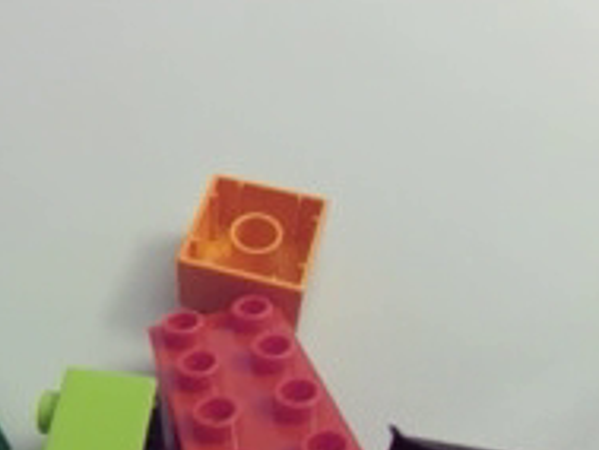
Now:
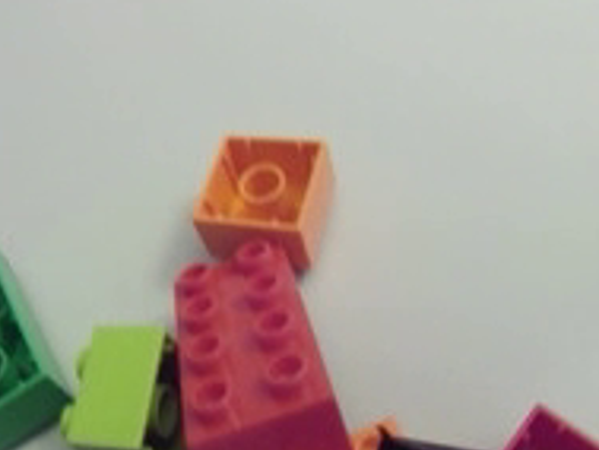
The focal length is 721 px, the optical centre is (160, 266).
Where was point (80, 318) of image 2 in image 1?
[27, 354]
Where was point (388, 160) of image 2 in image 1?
[373, 232]
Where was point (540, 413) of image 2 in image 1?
out of view
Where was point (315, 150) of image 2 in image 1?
[317, 208]
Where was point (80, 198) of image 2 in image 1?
[23, 215]
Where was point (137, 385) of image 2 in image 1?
[124, 445]
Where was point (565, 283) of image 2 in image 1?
[550, 382]
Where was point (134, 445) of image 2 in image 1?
out of view
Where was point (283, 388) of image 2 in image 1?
out of view
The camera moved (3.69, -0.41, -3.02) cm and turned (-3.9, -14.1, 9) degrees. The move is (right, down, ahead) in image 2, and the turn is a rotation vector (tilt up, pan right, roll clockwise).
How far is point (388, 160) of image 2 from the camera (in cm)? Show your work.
Match in image 1: (373, 232)
Lens distortion: too large to triangulate
Estimated depth ≈ 21.3 cm
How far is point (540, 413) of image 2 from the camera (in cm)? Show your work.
Match in image 1: out of view, so can't triangulate
Estimated depth ≈ 13.5 cm
